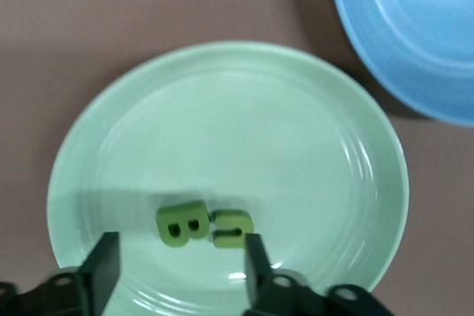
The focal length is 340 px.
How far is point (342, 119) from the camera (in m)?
0.187
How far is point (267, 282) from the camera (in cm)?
11.5
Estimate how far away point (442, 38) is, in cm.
17.9
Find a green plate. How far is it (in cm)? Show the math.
Location: (138, 122)
Opposite edges: (52, 246), (393, 129)
Size in pixels = √((393 − 52)² + (246 − 129)²) = 361 px
Real size ≈ 19.0 cm
Depth = focal length × real size ÷ size in pixels = 340 × 19.0 ÷ 361 = 17.9 cm
